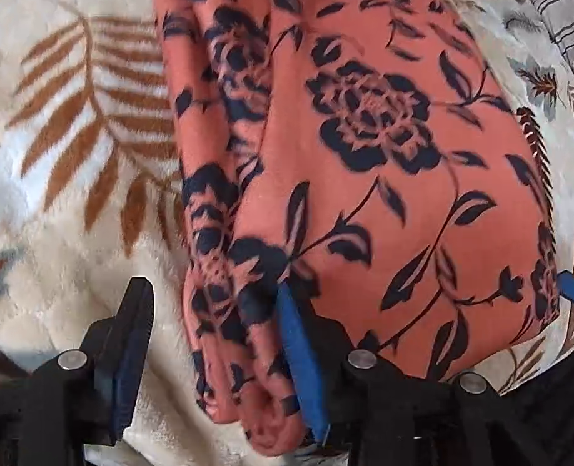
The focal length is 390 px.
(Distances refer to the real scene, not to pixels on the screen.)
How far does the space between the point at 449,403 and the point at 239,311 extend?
79 mm

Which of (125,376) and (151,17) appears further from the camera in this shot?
(151,17)

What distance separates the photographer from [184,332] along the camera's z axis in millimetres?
145

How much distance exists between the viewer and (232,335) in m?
0.132

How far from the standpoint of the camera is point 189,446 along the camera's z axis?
133 millimetres

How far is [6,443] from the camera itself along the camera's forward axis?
0.055 m

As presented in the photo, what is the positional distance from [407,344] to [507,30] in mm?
581

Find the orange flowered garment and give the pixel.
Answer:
[362,159]

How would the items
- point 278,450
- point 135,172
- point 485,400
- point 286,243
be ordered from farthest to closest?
point 135,172
point 286,243
point 278,450
point 485,400

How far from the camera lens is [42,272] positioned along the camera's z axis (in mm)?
128

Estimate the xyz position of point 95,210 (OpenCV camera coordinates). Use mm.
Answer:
(-80, -8, 147)

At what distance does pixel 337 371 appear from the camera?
8.3cm

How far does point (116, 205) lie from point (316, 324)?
10.3 cm

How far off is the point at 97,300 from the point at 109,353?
7.0 cm

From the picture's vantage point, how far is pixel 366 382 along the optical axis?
7.6 centimetres

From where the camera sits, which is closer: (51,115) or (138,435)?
(138,435)

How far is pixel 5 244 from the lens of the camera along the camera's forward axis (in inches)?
4.88

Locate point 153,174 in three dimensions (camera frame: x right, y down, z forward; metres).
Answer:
(-0.060, -0.026, 0.166)
